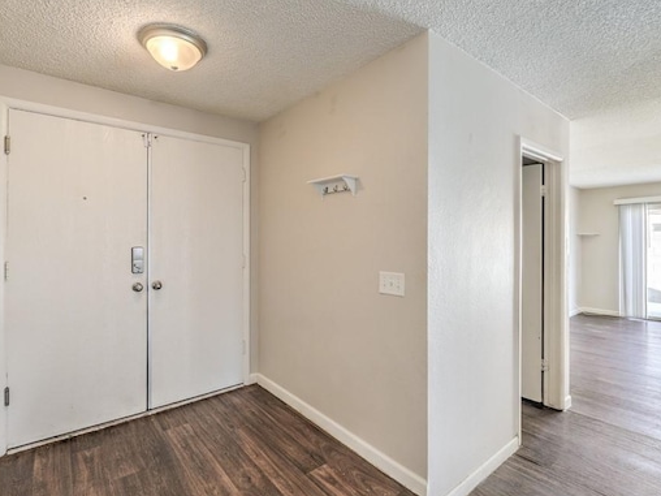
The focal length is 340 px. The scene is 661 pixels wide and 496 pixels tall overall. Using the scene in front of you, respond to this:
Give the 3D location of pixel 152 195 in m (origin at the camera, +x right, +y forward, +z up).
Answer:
(-1.36, 2.55, 0.40)

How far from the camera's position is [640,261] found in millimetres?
6547

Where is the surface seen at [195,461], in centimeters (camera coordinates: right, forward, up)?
(-82, 200, -129)

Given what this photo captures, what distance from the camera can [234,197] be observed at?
3000mm

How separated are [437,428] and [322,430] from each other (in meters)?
0.91

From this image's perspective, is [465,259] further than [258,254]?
No

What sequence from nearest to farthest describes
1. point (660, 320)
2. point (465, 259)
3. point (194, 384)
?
point (465, 259) < point (194, 384) < point (660, 320)

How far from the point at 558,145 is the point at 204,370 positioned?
11.4ft

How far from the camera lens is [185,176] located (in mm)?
2713

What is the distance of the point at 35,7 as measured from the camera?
5.04 feet

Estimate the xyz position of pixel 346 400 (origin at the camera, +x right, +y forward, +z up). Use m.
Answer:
(0.10, 2.25, -1.00)

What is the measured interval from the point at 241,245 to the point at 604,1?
2.70 metres

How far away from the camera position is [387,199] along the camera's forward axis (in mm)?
1981

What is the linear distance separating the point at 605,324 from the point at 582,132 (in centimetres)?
426

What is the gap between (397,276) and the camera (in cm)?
192

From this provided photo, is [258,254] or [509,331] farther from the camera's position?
[258,254]

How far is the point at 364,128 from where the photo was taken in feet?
6.97

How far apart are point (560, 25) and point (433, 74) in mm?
643

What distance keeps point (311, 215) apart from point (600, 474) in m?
2.43

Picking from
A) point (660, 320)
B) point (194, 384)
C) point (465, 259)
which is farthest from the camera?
point (660, 320)

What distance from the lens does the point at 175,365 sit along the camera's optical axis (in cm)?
267

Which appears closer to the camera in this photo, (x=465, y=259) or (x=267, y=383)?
(x=465, y=259)

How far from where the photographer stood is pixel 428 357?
1.78 meters
